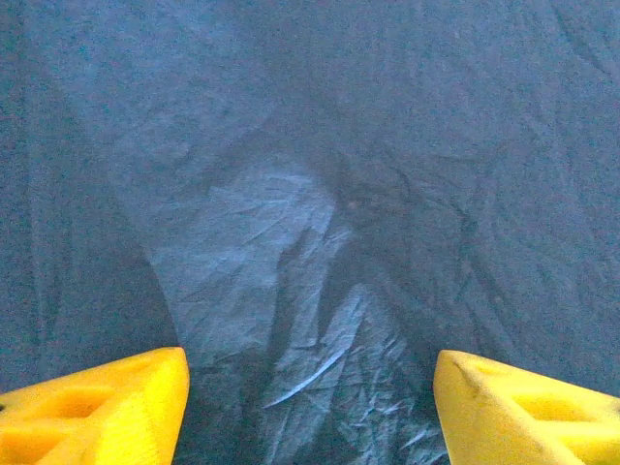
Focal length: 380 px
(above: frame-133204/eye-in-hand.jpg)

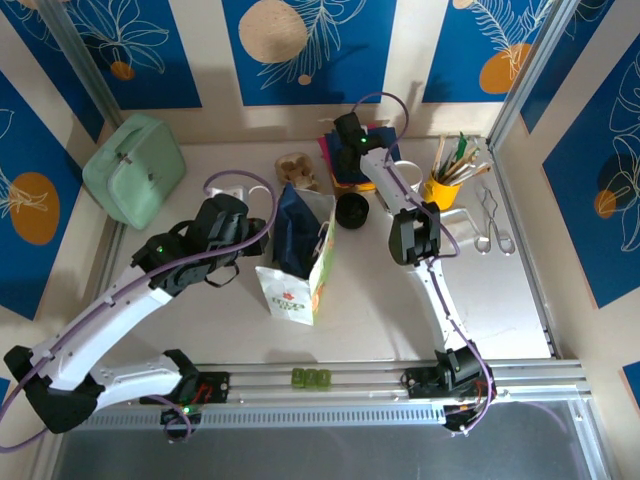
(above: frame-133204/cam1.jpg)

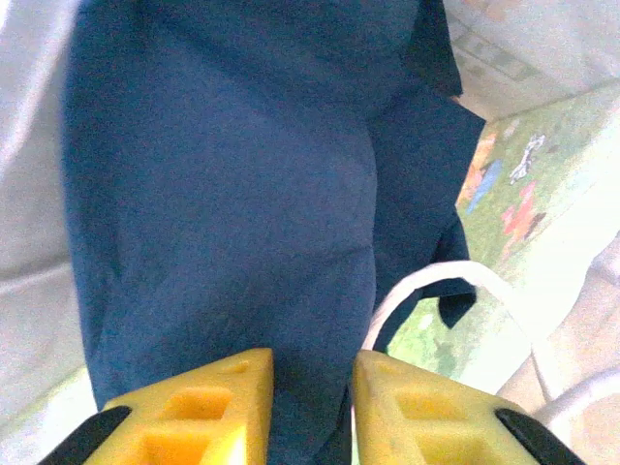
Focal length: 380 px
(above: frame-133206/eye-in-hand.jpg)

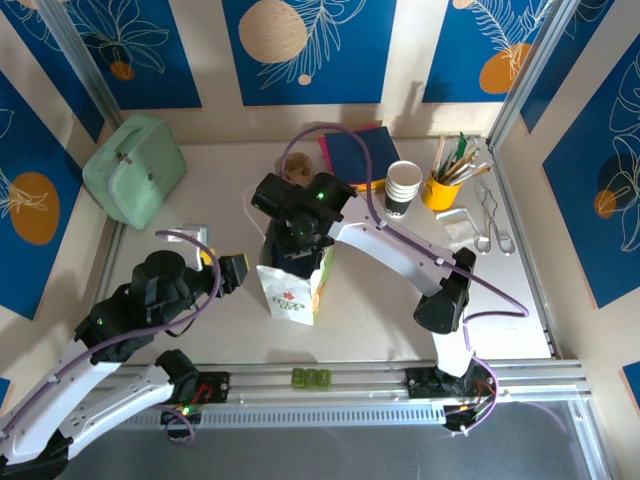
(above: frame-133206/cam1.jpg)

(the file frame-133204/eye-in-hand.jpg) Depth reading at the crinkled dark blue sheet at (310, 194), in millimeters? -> 97 mm
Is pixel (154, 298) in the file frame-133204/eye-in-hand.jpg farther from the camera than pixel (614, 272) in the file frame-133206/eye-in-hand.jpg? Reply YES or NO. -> NO
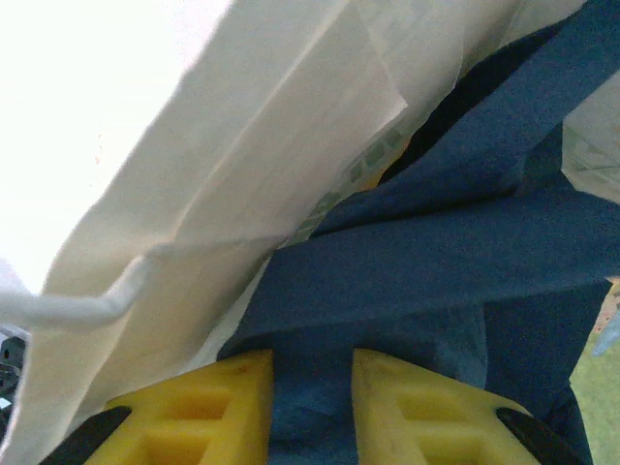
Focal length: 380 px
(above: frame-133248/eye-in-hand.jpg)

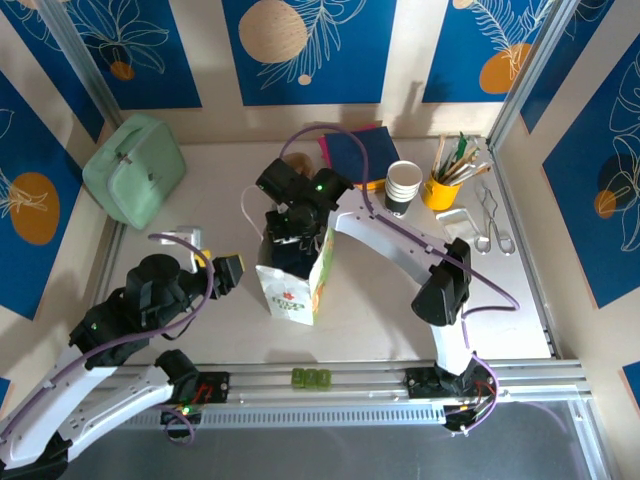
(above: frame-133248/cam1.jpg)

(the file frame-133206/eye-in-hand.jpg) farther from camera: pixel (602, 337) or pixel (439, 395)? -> pixel (602, 337)
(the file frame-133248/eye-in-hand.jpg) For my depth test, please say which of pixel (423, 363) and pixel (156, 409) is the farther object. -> pixel (423, 363)
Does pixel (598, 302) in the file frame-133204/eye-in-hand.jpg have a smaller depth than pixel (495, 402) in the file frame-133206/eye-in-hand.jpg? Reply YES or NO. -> NO
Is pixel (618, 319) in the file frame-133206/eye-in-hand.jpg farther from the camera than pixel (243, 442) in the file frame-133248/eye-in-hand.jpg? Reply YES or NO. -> YES
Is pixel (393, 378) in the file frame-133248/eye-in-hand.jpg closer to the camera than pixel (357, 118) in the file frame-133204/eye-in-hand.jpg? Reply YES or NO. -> YES
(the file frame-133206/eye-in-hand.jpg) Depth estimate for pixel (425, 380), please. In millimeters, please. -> 74 mm
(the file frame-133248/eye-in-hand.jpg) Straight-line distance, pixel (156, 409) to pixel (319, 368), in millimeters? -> 41 mm
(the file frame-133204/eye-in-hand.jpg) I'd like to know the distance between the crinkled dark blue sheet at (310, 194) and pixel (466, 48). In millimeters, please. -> 63 mm
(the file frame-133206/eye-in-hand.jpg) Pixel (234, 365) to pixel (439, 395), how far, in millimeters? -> 42 mm
